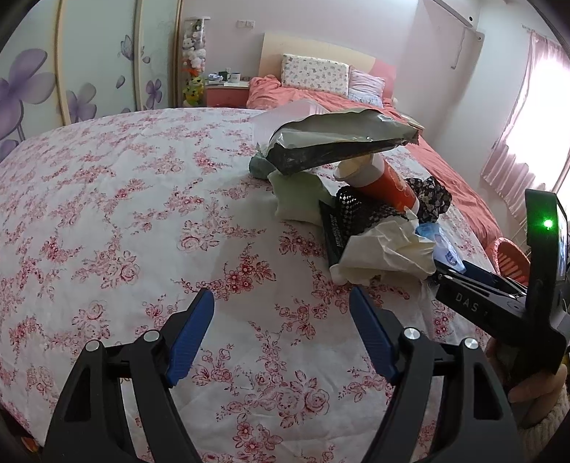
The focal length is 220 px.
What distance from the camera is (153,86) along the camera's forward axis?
4.575ft

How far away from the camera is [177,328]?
0.248 ft

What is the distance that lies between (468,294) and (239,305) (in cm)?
16.8

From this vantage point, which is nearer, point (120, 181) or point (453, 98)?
point (120, 181)

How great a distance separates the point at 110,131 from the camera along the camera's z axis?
309 mm

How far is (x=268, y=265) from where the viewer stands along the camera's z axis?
0.181 meters

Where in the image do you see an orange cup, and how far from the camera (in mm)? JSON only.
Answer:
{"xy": [389, 184], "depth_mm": 177}

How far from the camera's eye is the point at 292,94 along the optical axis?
1.614 m

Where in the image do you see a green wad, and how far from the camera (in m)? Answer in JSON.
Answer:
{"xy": [301, 199], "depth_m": 0.206}

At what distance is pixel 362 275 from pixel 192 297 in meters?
0.128

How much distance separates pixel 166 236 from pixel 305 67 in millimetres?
2240

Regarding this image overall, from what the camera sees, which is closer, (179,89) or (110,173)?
(110,173)

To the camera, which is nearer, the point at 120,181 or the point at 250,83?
the point at 120,181

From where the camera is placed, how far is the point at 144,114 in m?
0.375

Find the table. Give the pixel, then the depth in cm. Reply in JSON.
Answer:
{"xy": [101, 214], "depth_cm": 18.0}

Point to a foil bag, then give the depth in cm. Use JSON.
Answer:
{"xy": [338, 141], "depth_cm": 14.5}

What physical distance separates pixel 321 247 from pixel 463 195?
51.16 inches

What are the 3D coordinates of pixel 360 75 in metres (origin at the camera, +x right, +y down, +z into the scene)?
(0.806, -1.649, 1.871)

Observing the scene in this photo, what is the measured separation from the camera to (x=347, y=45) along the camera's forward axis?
1.730 metres

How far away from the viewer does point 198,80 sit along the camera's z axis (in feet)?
5.714

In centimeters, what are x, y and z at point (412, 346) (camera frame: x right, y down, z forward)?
(4.6, 4.1, 6.3)
